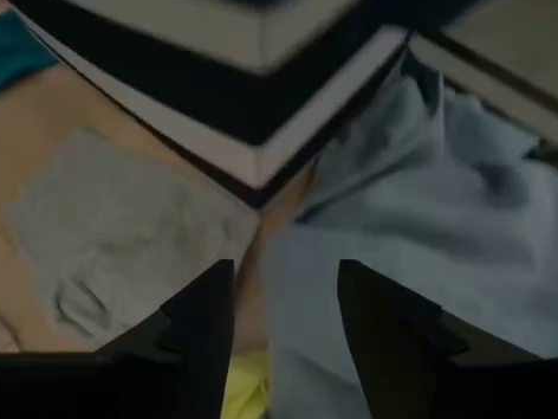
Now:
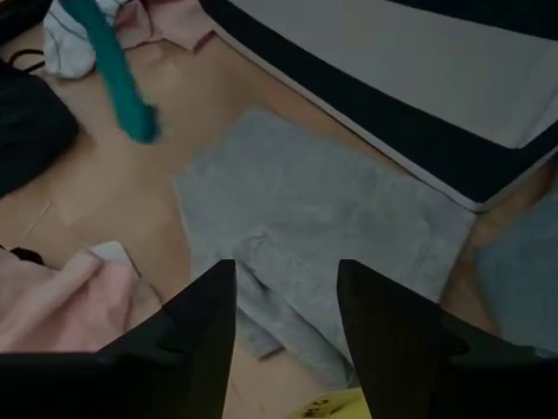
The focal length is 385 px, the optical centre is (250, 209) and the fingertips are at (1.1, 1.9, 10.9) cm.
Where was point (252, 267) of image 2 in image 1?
[89, 288]
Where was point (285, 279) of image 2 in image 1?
[114, 297]
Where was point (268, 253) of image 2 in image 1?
[100, 274]
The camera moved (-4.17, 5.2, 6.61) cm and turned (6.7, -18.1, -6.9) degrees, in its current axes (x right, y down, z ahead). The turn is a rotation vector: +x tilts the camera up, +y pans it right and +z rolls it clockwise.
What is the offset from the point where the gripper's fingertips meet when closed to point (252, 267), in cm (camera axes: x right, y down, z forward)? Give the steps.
Same point in image 1: (89, 288)
Lens distortion: small
Without the rotation = (89, 288) rotated by (-6.7, 18.1, 6.9) degrees = (206, 316)
Disparity in y = 316 - 267 = 49 px
Pixels from centre = 316 - 209 = 107 px
Depth = (focal length * move down - pixels from centre * move ahead) / disparity = (385 * 5.2 - 107 * 6.61) / 49 = (2002 - 707.27) / 49 = 1294.73 / 49 = 26.4 cm
Right of the camera = (x - centre x) * depth / focal length = (252 - 250) * 26.4 / 385 = 0.1 cm
Down from the camera = (y - centre y) * depth / focal length = (267 - 209) * 26.4 / 385 = 4.0 cm
From the fingertips = (right, down, depth) - fingertips = (0.1, 4.0, 26.4) - (1.1, 1.9, 10.9) = (-1.0, 2.1, 15.5) cm
Between the fingers? no
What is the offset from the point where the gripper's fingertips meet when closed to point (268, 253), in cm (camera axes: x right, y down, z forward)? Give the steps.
Same point in image 1: (100, 274)
Lens distortion: small
Without the rotation = (100, 274) rotated by (-6.7, 18.1, 6.9) degrees = (218, 305)
Disparity in y = 305 - 253 = 52 px
Pixels from centre = 305 - 209 = 96 px
Depth = (focal length * move down - pixels from centre * move ahead) / disparity = (385 * 5.2 - 96 * 6.61) / 52 = (2002 - 634.56) / 52 = 1367.44 / 52 = 26.3 cm
Right of the camera = (x - centre x) * depth / focal length = (268 - 250) * 26.3 / 385 = 1.2 cm
Down from the camera = (y - centre y) * depth / focal length = (253 - 209) * 26.3 / 385 = 3.0 cm
From the fingertips = (right, down, depth) - fingertips = (1.2, 3.0, 26.3) - (1.1, 1.9, 10.9) = (0.1, 1.1, 15.4) cm
Between the fingers? no
